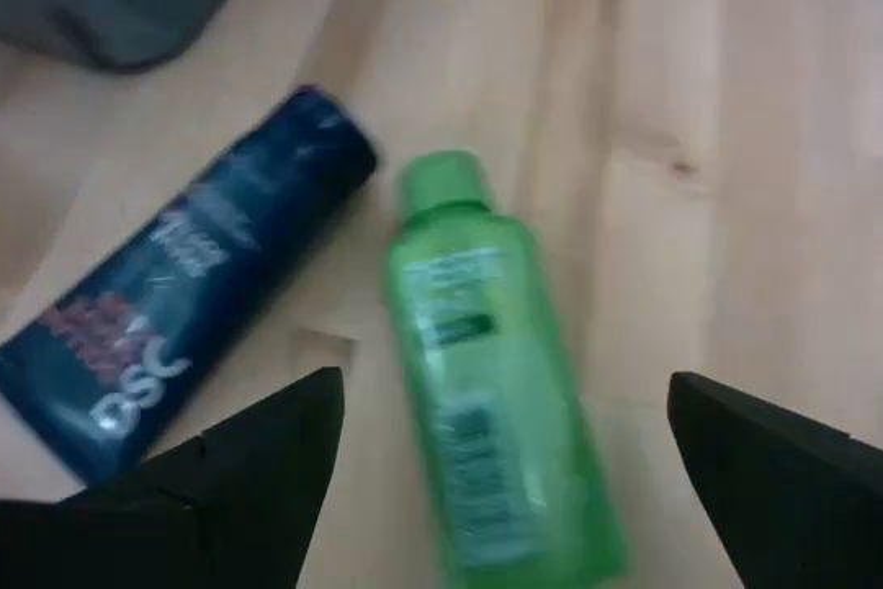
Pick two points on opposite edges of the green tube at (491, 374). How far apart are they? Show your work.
Real size ≈ 3.5 cm
Endpoints: (410, 392), (568, 358)
Apparent size = sqrt((568 - 410)^2 + (392 - 358)^2) = 162 px
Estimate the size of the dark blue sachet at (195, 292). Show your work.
Real size ≈ 10.1 cm
Endpoints: (35, 433), (368, 143)
Apparent size = sqrt((368 - 35)^2 + (433 - 143)^2) = 442 px
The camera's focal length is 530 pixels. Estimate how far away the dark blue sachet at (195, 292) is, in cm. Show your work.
Distance from the camera = focal length * real size / apparent size = 530 * 10.1 / 442 = 12.1 cm
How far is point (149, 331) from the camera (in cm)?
11.8
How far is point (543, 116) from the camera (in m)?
0.161
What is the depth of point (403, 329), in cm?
10.8
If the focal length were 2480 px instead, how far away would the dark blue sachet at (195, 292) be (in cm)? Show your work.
Distance from the camera = focal length * real size / apparent size = 2480 * 10.1 / 442 = 56.7 cm
